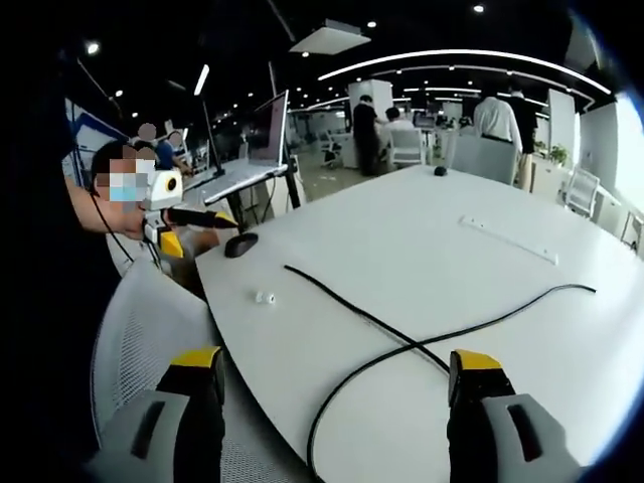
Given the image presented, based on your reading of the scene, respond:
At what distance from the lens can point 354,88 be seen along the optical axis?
4.468 meters

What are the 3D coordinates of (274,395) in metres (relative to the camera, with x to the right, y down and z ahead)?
(-0.067, 0.174, 0.204)

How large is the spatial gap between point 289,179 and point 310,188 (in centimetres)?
271.4

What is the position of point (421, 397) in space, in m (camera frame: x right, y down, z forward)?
(0.100, 0.164, 0.178)

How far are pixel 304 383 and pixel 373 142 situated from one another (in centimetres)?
374.2

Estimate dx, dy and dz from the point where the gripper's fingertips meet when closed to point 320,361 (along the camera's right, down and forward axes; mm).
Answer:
(-17, 78, 116)

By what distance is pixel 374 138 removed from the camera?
3.240 metres

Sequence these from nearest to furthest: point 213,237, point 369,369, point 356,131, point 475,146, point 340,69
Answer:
1. point 369,369
2. point 475,146
3. point 213,237
4. point 356,131
5. point 340,69

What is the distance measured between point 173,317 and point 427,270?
0.435 m

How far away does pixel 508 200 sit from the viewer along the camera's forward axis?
0.579 meters

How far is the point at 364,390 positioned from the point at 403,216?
451mm

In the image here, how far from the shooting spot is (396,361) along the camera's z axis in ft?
0.740

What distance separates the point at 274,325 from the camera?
11.79 inches

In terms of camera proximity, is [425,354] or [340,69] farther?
[340,69]

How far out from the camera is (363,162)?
11.495 feet

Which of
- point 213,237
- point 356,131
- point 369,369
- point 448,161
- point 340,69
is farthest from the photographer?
point 340,69

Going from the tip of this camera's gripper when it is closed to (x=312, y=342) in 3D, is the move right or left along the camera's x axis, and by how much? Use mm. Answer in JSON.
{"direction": "left", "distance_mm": 28}

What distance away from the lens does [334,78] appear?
4.355 m

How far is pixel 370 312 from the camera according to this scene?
30.0cm

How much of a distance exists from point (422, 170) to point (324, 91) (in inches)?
206.56

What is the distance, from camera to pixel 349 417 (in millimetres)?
175

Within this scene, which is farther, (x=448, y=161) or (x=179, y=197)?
(x=448, y=161)

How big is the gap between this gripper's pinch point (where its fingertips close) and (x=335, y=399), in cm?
12.6

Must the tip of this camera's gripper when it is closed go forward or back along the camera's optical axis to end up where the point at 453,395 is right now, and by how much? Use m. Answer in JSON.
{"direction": "back", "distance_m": 0.057}

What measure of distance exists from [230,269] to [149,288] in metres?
0.212

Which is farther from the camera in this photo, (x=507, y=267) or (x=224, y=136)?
(x=224, y=136)

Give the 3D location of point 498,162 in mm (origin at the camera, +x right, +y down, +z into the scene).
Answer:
(904, -471, 808)
